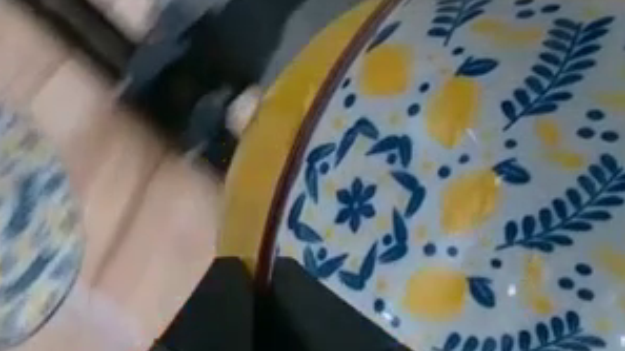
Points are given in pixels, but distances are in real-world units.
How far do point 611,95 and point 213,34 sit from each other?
0.537 metres

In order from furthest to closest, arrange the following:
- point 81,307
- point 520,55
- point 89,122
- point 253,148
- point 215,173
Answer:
point 215,173 → point 89,122 → point 81,307 → point 520,55 → point 253,148

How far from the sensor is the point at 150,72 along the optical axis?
720 millimetres

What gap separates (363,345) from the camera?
7.6 centimetres

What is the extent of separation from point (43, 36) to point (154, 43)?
124 mm

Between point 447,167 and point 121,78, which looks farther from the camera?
point 121,78

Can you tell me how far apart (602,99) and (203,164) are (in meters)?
0.636

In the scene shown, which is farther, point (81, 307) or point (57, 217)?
point (81, 307)

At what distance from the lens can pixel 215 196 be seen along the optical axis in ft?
2.525

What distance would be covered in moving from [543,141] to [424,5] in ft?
0.173

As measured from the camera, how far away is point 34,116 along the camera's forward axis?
0.617 m

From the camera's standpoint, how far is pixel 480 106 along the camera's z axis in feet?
0.558

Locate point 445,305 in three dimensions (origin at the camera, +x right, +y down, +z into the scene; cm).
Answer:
(3.1, 3.1, 17.1)

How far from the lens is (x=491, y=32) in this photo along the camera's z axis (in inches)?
6.24

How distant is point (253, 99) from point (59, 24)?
9.05 inches

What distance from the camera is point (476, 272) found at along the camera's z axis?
176 millimetres

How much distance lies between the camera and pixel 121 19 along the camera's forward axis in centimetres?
77.4

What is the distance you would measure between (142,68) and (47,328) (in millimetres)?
318

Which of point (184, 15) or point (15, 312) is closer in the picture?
point (15, 312)

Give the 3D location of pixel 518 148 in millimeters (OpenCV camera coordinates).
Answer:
(49, -7, 176)

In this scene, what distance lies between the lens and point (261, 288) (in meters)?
0.095

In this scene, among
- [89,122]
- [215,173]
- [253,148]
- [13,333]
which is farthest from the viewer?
[215,173]

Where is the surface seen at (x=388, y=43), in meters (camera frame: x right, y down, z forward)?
(0.015, -0.028, 0.148)
